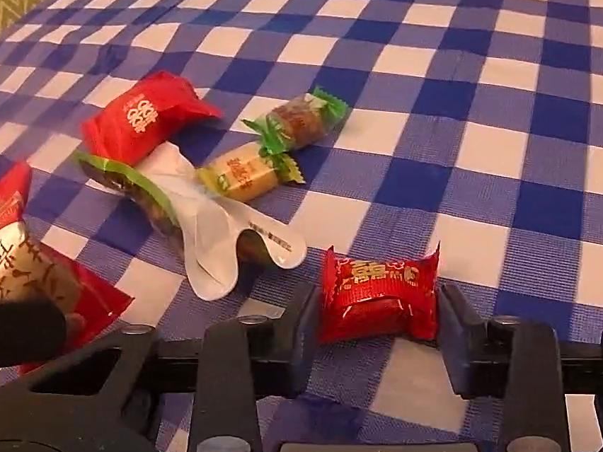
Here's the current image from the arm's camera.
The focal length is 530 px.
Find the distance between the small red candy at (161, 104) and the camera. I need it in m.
About 0.24 m.
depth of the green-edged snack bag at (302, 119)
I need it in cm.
About 23 cm.
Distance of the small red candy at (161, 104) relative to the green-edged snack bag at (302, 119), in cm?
About 7 cm.
